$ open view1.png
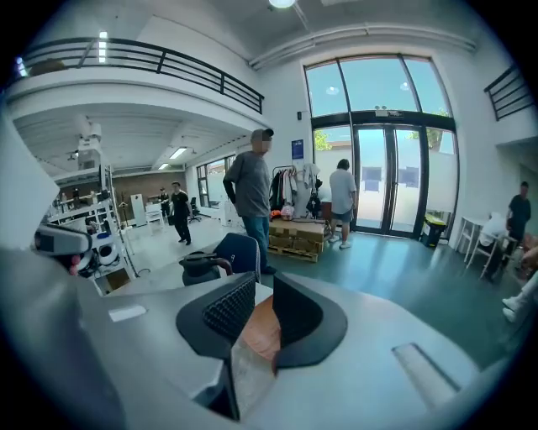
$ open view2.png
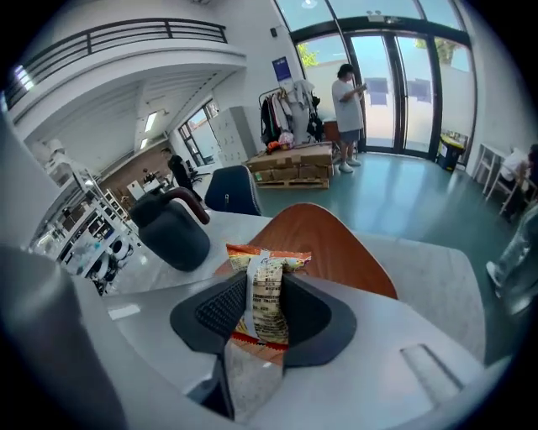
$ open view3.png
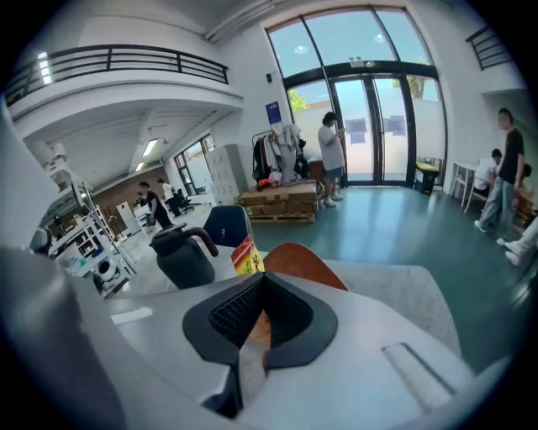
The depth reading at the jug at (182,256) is 1.0 feet.
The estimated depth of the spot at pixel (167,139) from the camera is 10.6 feet.
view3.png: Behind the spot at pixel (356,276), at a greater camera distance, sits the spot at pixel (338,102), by 5.2 feet.
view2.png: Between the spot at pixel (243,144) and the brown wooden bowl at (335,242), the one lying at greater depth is the spot at pixel (243,144).
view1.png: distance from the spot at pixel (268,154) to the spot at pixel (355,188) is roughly 7.5 feet
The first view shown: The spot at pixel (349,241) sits 7.4 feet from the camera.
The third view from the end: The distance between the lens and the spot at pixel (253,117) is 7.8 feet.
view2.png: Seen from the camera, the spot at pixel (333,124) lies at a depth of 5.8 feet.
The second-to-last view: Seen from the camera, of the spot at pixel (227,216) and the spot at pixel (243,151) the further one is the spot at pixel (243,151).
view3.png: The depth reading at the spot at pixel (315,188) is 5.6 feet.
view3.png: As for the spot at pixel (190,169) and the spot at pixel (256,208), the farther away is the spot at pixel (190,169).
